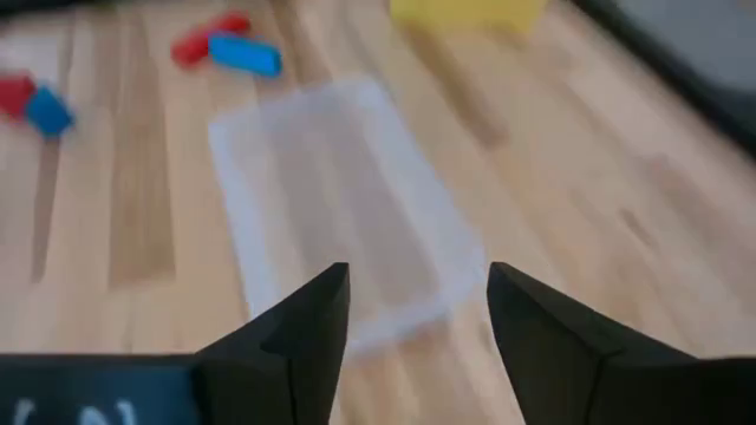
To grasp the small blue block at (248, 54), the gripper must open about 31 millimeters.
